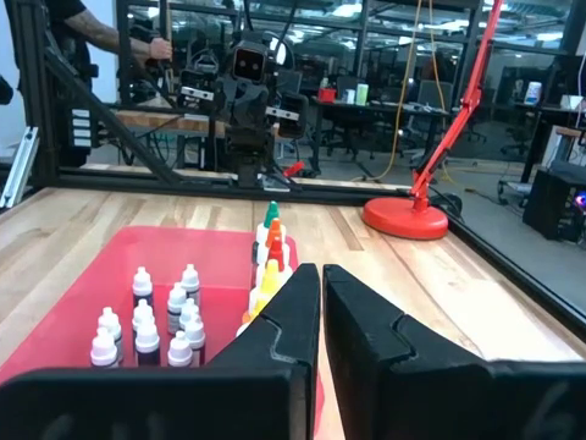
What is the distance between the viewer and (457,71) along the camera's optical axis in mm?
3698

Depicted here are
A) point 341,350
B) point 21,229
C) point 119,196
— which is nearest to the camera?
point 341,350

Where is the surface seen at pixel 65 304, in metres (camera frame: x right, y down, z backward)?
(-0.173, 0.065, -0.299)

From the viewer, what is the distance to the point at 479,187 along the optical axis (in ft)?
13.67

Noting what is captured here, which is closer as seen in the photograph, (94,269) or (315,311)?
(315,311)

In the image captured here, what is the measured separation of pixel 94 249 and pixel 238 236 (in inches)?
8.42

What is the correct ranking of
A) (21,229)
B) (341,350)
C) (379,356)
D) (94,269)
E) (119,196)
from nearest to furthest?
(379,356) → (341,350) → (94,269) → (21,229) → (119,196)

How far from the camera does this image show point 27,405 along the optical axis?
0.03 meters

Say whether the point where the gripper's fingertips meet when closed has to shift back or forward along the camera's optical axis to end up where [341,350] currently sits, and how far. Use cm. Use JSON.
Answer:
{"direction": "back", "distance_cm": 2.5}

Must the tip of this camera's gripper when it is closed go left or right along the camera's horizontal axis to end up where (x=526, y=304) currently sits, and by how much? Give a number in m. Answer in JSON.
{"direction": "right", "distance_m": 0.279}

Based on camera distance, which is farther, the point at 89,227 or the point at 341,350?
the point at 89,227

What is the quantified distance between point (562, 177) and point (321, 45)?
235.3cm

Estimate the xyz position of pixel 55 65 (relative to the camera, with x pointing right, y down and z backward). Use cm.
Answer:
(-40.5, -26.4, -67.1)

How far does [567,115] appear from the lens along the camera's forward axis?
11.103 feet

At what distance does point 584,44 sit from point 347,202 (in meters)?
4.18

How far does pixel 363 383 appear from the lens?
0.07m

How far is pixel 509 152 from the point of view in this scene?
4260 millimetres

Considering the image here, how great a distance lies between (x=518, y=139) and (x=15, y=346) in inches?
187.97

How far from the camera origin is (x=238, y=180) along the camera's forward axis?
2.482 ft

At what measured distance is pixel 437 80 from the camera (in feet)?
12.11

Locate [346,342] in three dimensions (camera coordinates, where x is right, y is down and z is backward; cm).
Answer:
(1.1, 2.5, -8.0)

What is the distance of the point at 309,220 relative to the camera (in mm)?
698

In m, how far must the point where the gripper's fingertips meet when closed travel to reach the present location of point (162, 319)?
0.32

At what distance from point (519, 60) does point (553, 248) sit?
216.1 cm

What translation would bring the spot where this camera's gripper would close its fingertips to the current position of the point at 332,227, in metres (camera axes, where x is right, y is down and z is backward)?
(0.057, -0.005, -0.568)

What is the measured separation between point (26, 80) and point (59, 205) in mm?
223

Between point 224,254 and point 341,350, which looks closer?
point 341,350
